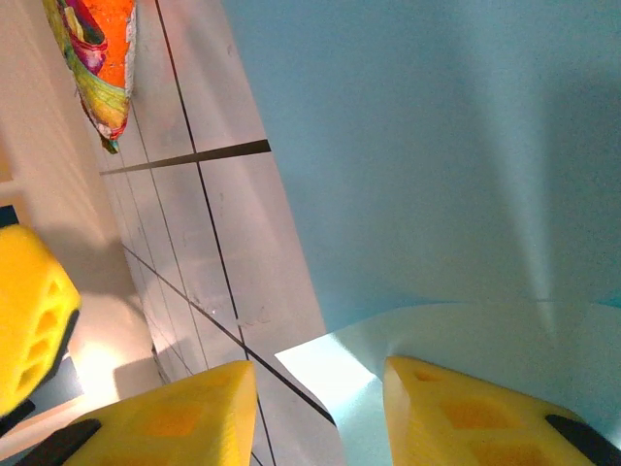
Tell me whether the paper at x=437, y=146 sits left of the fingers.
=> No
